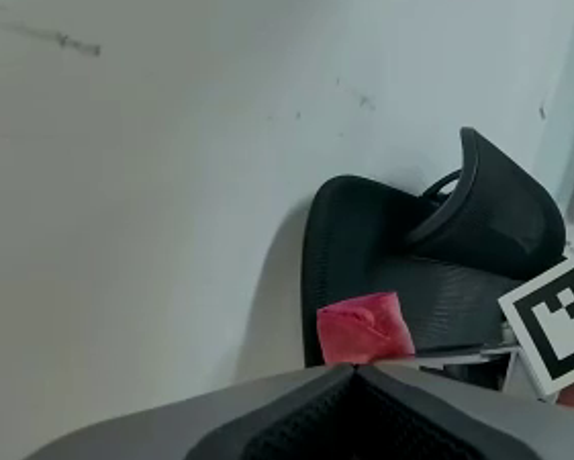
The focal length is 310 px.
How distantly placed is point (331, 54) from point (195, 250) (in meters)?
0.232

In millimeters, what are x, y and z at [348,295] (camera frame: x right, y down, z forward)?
(68, 75, 342)

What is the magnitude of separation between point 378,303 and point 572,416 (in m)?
0.192

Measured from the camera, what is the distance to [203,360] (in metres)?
0.319

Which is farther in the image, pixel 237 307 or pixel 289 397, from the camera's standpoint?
pixel 237 307

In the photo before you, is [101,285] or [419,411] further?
[101,285]

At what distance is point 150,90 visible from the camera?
0.213 meters

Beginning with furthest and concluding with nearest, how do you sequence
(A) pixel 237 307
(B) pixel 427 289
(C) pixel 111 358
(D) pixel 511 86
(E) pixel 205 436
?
1. (D) pixel 511 86
2. (B) pixel 427 289
3. (A) pixel 237 307
4. (C) pixel 111 358
5. (E) pixel 205 436

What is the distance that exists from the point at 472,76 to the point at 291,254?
43.9 cm

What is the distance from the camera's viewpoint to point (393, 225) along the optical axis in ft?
1.205

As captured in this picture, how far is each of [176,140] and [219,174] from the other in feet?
0.156

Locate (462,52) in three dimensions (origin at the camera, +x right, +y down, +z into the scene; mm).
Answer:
(270, -287, 393)

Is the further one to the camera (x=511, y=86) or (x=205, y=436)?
(x=511, y=86)

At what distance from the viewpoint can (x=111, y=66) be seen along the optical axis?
0.192m

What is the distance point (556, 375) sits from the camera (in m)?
0.123

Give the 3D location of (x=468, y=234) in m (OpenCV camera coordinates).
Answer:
(0.232, 0.007, 0.351)

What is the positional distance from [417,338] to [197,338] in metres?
0.289

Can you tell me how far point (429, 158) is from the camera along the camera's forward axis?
17.14 inches

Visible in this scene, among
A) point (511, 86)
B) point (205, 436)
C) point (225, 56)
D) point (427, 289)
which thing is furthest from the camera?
point (511, 86)

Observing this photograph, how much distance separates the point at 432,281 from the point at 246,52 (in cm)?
36.0

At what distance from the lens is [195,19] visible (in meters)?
0.208

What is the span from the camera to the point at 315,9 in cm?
25.4

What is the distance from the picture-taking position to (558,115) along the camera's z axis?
82.1 cm
